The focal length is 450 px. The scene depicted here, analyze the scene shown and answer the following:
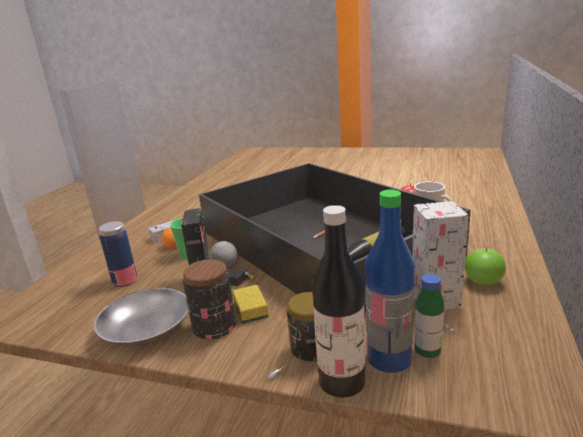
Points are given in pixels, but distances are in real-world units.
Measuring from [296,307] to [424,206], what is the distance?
31.7 centimetres

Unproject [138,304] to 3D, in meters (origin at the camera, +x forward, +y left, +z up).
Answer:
(0.965, 0.328, -0.184)

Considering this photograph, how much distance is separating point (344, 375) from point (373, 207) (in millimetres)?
679

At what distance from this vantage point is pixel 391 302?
0.69 meters

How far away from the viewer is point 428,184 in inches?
50.01

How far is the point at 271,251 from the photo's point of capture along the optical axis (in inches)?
40.21

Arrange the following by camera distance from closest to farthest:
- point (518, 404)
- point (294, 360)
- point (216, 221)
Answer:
point (518, 404) < point (294, 360) < point (216, 221)

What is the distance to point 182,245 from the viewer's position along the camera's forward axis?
1158mm

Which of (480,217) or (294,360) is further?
(480,217)

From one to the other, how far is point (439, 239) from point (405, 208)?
366mm

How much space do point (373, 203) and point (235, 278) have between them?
47.7 centimetres

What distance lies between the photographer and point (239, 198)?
135.9cm

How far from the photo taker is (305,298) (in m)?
0.79

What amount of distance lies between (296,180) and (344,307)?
87.1cm

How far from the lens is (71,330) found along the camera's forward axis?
0.93 metres

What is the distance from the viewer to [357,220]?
1.31 m

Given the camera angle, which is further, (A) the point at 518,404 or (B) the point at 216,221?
(B) the point at 216,221

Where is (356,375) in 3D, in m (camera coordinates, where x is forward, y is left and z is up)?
(0.693, -0.100, -0.241)

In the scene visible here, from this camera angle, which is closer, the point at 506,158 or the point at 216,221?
the point at 216,221

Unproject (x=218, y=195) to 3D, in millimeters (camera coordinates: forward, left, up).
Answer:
(1314, 213, 68)

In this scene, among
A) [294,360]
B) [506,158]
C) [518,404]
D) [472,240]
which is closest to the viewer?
[518,404]

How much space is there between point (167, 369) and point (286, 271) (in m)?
0.32

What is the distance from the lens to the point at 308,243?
1203 millimetres
